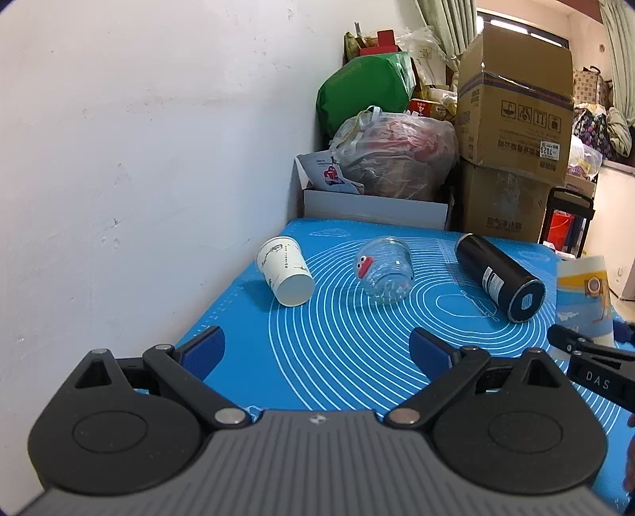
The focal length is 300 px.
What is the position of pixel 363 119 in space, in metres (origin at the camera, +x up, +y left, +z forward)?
(0.389, -0.120, 0.750)

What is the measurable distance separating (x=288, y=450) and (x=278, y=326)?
0.296 metres

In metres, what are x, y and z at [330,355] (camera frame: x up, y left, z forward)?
(-0.099, -0.011, 0.298)

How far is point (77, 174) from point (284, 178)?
0.512 metres

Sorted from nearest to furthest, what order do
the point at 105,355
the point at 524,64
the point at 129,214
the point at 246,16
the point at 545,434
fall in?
the point at 545,434
the point at 105,355
the point at 129,214
the point at 246,16
the point at 524,64

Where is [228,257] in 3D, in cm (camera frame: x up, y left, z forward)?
(0.5, 14.1, 44.5)

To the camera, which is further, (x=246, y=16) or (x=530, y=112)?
(x=530, y=112)

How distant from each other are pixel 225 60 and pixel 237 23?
3.16 inches

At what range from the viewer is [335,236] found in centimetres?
62.4

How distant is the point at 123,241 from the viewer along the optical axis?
0.236 meters

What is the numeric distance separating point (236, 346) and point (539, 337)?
1.251 ft

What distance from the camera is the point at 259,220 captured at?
1.798 ft

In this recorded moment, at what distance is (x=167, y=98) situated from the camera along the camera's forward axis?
10.06 inches

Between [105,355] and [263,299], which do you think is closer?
[105,355]

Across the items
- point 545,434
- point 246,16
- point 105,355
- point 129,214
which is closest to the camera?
point 545,434

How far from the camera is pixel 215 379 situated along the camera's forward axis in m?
0.256

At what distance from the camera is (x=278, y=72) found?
0.524 m

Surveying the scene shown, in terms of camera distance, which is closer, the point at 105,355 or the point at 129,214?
the point at 105,355

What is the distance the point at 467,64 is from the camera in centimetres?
63.7

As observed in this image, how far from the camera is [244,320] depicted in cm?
34.8

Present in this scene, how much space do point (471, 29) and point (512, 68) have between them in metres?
1.380

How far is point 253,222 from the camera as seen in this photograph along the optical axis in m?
0.523

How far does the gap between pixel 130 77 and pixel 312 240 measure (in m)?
0.450
